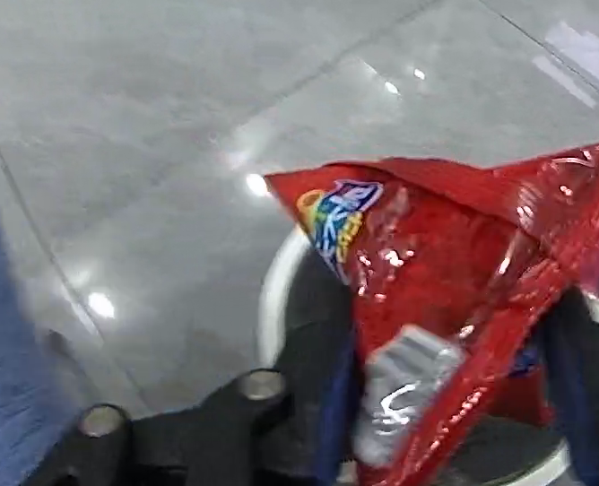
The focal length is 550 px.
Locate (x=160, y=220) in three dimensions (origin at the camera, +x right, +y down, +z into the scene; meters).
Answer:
(-0.177, -0.023, 0.687)

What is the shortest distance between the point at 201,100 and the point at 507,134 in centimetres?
44.8

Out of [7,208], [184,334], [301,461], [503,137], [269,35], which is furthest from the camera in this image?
[269,35]

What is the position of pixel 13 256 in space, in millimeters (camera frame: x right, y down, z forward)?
(-383, 36, 660)

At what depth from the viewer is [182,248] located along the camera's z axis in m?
0.673

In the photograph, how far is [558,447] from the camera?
1.084ft

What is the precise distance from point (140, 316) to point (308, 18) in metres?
0.526

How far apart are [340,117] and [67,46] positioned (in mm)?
465

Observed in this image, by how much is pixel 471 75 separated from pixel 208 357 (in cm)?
56.5

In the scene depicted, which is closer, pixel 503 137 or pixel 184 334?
pixel 184 334

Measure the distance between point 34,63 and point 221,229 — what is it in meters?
0.437

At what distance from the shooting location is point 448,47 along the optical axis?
2.691 feet

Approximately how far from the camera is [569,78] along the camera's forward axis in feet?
2.633

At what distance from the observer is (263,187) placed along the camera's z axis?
2.330ft

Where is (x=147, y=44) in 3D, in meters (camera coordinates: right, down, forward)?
(-0.251, -0.292, 0.804)

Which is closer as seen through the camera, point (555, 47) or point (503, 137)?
point (503, 137)

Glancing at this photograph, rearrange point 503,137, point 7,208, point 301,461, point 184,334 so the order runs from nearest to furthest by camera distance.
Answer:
point 301,461, point 184,334, point 7,208, point 503,137

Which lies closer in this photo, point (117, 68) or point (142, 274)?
point (142, 274)

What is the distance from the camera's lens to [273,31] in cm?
82.0

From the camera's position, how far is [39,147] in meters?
0.727

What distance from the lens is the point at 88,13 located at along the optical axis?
0.834 m

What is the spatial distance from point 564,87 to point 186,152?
600 millimetres

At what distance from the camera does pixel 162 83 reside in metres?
0.776
